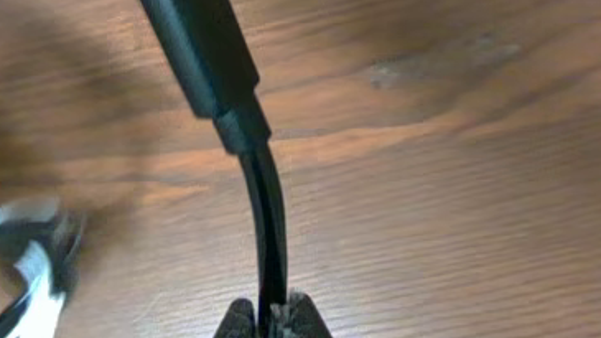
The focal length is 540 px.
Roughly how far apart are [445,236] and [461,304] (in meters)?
0.036

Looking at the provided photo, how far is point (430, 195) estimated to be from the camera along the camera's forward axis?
29.5 centimetres

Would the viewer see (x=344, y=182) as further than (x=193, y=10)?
Yes

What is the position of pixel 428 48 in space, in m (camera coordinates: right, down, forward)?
(0.071, -0.067, 0.302)

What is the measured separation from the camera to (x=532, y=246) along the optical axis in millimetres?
290

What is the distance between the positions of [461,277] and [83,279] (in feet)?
0.692

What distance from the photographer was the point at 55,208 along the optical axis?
1.004 ft

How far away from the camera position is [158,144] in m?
0.306

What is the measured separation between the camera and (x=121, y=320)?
0.298 meters

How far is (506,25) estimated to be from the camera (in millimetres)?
301

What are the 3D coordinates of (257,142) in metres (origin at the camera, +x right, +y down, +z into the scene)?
(-0.007, -0.004, 0.091)

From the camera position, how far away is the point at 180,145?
0.305m

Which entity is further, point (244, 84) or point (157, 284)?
point (157, 284)

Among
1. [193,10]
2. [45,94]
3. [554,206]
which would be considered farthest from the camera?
[45,94]

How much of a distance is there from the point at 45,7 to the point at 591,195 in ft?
1.087

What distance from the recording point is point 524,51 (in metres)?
0.299

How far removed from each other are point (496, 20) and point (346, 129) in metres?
0.102

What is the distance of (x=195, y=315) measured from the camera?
0.296 meters

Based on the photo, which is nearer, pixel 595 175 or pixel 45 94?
pixel 595 175

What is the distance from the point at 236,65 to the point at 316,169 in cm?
21.6

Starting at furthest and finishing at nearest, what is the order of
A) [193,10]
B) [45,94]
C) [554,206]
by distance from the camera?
[45,94] > [554,206] > [193,10]

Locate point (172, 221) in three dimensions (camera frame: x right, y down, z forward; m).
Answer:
(-0.074, 0.030, 0.301)

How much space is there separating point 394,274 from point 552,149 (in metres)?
0.107
